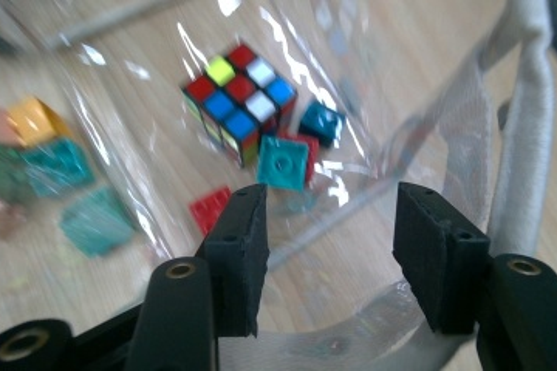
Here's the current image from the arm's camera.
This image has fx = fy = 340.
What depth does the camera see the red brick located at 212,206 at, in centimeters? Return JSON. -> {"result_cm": 24.0}
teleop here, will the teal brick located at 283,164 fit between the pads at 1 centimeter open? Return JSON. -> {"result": false}
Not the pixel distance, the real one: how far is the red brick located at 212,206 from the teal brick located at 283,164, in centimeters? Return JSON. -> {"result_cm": 5.9}
